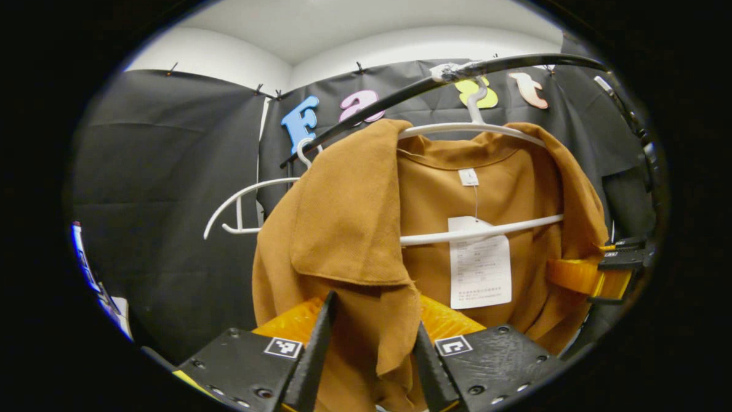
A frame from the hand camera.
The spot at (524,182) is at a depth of 133 mm.
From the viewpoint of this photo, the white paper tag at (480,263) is 134 mm away.
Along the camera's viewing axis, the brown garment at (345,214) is 96 mm out.
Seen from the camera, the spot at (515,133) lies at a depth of 121 mm.
